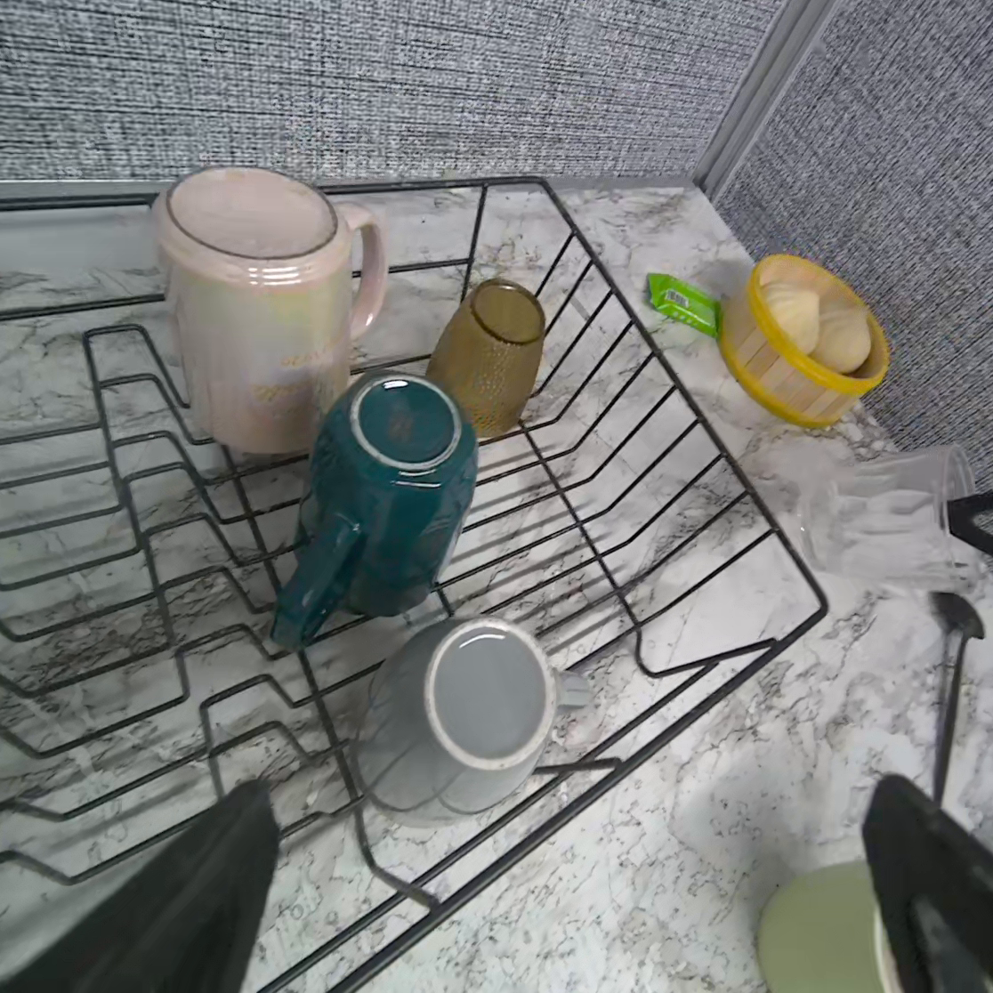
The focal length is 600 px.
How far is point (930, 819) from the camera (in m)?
0.078
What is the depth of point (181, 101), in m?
0.433
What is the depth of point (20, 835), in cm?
24.6
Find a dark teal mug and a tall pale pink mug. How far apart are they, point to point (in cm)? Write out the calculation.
Dark teal mug: pixel (383, 509), depth ≈ 25.0 cm
Tall pale pink mug: pixel (270, 309), depth ≈ 27.0 cm
Difference across the image ≈ 10.2 cm
Depth difference = 27.0 - 25.0 = 2.0 cm
Straight-line distance = √(difference across the image² + depth difference²) = √(10.2² + 2.0²) = 10.4 cm
